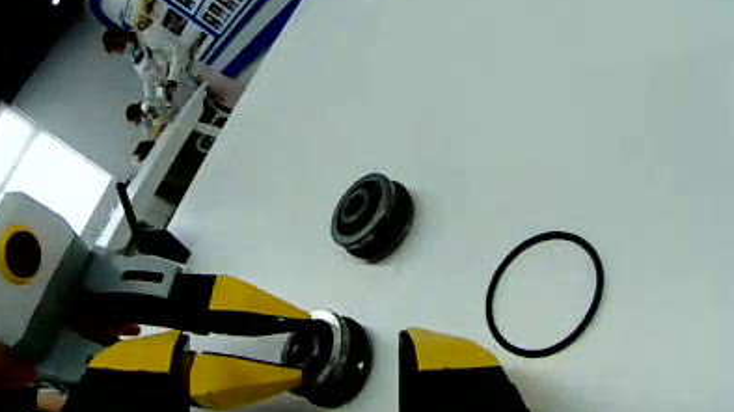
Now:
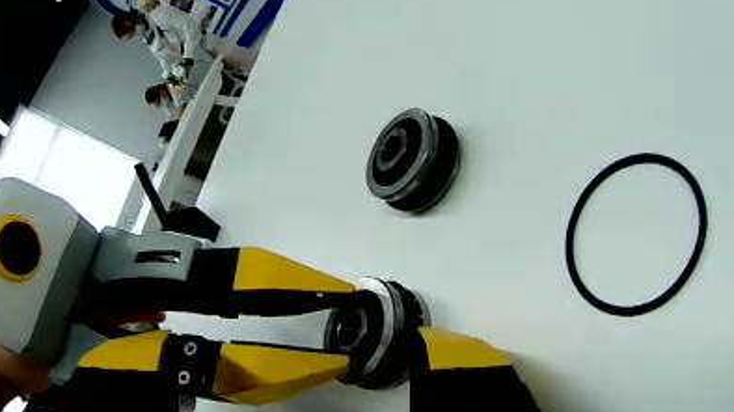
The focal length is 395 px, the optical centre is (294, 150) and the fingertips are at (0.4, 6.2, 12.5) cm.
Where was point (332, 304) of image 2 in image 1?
[290, 329]
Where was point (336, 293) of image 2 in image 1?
[295, 320]
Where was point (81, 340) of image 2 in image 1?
[67, 342]
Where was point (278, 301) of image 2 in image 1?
[246, 322]
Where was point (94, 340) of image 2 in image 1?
[81, 343]
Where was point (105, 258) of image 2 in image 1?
[94, 272]
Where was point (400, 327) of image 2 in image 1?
[345, 352]
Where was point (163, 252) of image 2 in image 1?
[147, 273]
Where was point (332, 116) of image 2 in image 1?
[306, 167]
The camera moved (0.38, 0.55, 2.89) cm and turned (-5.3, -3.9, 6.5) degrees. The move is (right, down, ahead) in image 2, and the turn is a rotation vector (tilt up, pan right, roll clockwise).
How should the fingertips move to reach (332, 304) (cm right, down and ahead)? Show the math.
Match in image 1: (290, 329)
Lens distortion: too large to triangulate
Depth by eye ≈ 14.1 cm
Right of the camera ≈ 1.4 cm
Down from the camera ≈ 5.9 cm
From the fingertips = (right, down, depth) - fingertips = (1.4, 5.9, 14.1) - (0.4, 6.2, 12.5) = (1.0, -0.3, 1.6) cm
Is that point where the fingertips would close? no
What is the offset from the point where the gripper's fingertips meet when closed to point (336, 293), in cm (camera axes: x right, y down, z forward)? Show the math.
Match in image 1: (295, 320)
Lens distortion: too large to triangulate
Depth by eye ≈ 13.8 cm
Right of the camera ≈ 1.5 cm
Down from the camera ≈ 5.3 cm
From the fingertips = (right, down, depth) - fingertips = (1.5, 5.3, 13.8) - (0.4, 6.2, 12.5) = (1.1, -0.9, 1.3) cm
Is that point where the fingertips would close? maybe
